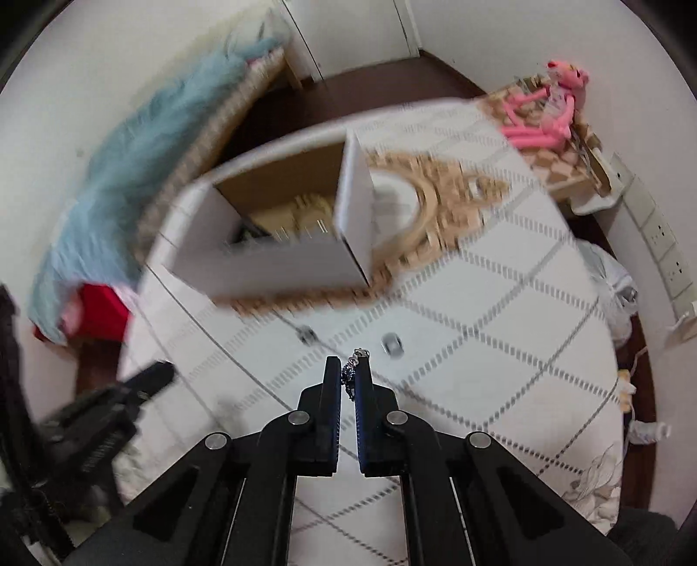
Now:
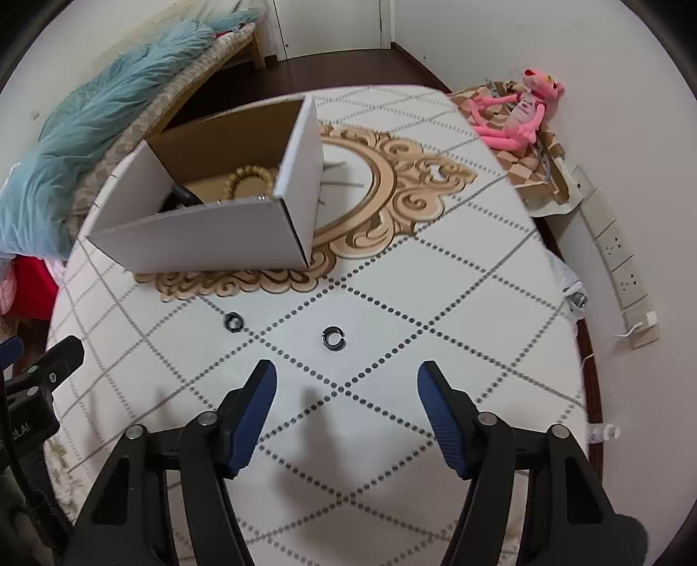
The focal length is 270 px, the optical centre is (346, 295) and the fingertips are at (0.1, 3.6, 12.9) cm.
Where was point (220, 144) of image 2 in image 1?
[278, 180]
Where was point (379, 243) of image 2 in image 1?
[428, 259]
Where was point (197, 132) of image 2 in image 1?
[255, 172]
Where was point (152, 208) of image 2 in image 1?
[222, 239]
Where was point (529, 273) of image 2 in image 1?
[566, 276]
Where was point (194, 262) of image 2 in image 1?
[268, 286]
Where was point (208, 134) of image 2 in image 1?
[265, 173]
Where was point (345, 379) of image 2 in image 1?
[403, 380]
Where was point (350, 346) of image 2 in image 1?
[406, 350]
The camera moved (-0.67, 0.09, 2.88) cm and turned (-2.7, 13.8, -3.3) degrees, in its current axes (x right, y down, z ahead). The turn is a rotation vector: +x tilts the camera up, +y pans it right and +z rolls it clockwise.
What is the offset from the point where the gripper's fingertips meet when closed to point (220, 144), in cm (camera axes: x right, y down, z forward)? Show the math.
Same point in image 1: (278, 180)
Lens distortion: too large to triangulate
Depth by eye ≈ 19.9 cm
Right of the camera ≈ -11.6 cm
Down from the camera ≈ -13.9 cm
Offset = (right, down, depth) − fingertips = (-11.6, -13.9, 19.9) − (0.1, 3.6, 12.9) = (-11.7, -17.5, 7.0) cm
If I closed now, would that point be between the fingertips? no
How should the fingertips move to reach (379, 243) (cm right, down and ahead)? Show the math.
Same point in image 1: (428, 259)
Lens distortion: too large to triangulate
Depth by eye ≈ 18.6 cm
Right of the camera = (x − centre x) × depth / focal length = (379 − 346) × 18.6 / 270 = 2.3 cm
Down from the camera = (y − centre y) × depth / focal length = (243 − 295) × 18.6 / 270 = -3.6 cm
Offset = (right, down, depth) − fingertips = (2.3, -3.6, 18.6) − (0.1, 3.6, 12.9) = (2.2, -7.2, 5.7) cm
If I closed now, would that point be between the fingertips? no
